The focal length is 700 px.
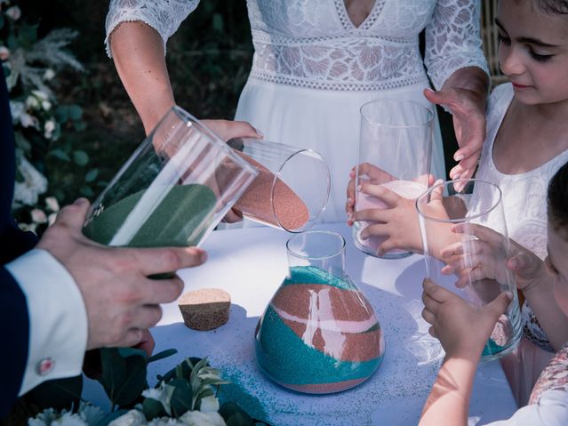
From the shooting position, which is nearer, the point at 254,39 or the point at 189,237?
the point at 189,237

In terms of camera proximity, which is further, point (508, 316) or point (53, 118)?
point (53, 118)

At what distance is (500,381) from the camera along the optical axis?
1133mm

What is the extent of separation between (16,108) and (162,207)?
2.04 metres

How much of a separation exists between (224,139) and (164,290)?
354 millimetres

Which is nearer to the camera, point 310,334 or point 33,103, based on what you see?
point 310,334

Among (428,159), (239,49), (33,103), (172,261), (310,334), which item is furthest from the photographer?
(239,49)

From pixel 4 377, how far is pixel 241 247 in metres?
0.83

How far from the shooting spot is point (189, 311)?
1271mm

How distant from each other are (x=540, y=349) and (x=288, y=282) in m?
0.59

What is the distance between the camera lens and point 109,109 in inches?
189

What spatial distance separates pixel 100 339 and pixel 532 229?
1.08 metres

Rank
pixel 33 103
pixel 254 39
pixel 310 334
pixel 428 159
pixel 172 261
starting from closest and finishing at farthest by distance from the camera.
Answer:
pixel 172 261 < pixel 310 334 < pixel 428 159 < pixel 254 39 < pixel 33 103

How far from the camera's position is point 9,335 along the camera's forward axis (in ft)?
2.56

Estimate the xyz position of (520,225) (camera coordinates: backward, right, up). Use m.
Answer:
(-1.61, 0.54, -0.03)

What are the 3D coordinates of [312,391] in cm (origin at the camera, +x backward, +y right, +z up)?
(-109, 4, -28)

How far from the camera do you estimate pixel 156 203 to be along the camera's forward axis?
83cm

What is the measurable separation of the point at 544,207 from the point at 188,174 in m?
1.04

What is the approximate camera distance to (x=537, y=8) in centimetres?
146

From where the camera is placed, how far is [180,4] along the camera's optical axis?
1.70 metres

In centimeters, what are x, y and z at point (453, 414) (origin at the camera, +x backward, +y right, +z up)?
(-100, 24, -29)

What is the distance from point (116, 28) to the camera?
5.26ft

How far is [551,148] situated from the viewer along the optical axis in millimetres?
1638
